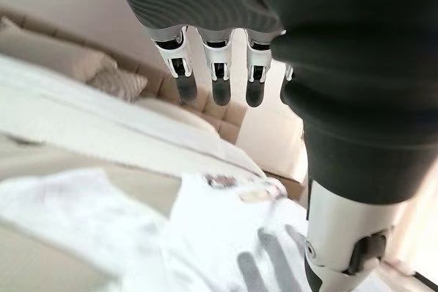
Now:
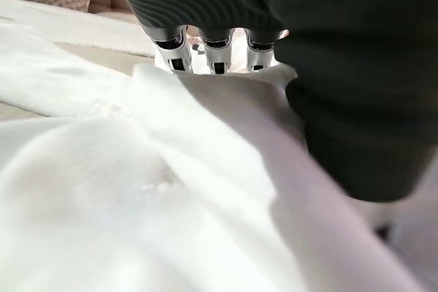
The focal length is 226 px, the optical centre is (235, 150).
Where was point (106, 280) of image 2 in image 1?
out of view
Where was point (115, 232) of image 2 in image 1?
out of view
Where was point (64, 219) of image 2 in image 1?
out of view
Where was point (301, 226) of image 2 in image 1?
out of view
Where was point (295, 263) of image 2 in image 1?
out of view
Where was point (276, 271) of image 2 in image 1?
out of view
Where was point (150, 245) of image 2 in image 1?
out of view
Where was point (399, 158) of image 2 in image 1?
on the gripper
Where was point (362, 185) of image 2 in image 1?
on the gripper
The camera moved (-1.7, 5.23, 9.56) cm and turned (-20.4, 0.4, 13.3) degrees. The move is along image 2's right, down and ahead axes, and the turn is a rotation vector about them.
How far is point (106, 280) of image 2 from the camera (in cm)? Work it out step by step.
Match in image 1: out of view, so can't triangulate
Depth by eye ≈ 8.0 cm
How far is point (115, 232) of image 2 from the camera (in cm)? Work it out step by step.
Match in image 1: out of view, so can't triangulate
Depth by eye ≈ 9.1 cm
